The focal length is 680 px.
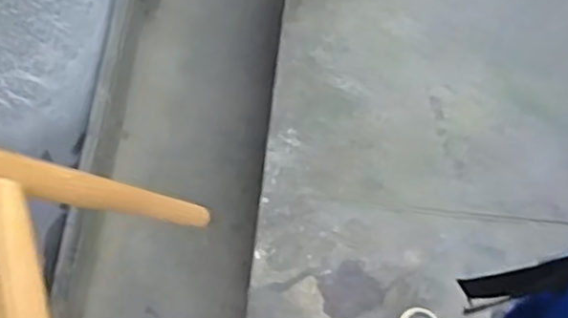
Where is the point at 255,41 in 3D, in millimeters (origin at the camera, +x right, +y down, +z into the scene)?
(-106, -443, 2570)

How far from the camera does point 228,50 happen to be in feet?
8.253

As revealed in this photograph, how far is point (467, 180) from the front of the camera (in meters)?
1.655

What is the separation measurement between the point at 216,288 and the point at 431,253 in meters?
0.807

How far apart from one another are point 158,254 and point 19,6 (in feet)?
3.067

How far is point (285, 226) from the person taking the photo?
161.4cm

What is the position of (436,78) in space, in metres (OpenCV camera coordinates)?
(0.388, -0.204, 1.736)

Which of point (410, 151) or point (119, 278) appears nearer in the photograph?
point (410, 151)

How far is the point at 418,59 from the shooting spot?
1.767 metres

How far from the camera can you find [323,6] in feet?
6.001

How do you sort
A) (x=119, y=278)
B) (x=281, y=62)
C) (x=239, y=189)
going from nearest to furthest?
(x=281, y=62) → (x=119, y=278) → (x=239, y=189)

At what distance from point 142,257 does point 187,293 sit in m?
0.192

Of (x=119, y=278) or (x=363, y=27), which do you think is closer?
(x=363, y=27)

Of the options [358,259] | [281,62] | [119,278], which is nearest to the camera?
[358,259]

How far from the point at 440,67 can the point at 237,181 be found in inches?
33.91

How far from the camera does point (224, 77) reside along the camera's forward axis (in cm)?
246.7

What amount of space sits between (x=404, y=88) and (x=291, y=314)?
64.4 centimetres

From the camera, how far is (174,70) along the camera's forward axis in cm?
240.7

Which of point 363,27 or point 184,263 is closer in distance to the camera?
point 363,27

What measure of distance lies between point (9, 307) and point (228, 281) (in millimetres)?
1580

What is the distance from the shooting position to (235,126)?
2.414 m

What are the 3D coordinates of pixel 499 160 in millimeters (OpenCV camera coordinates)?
(527, 5, 1663)

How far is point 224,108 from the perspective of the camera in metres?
2.425
